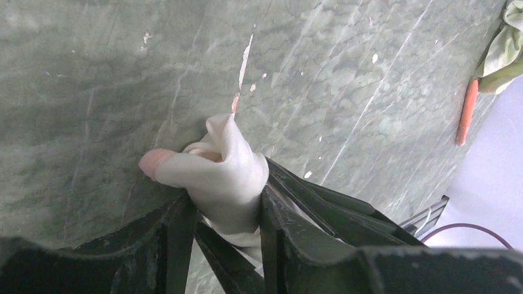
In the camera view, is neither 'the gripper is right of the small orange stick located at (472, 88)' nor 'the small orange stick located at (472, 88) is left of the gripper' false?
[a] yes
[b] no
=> b
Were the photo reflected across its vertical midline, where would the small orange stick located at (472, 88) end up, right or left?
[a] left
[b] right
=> a
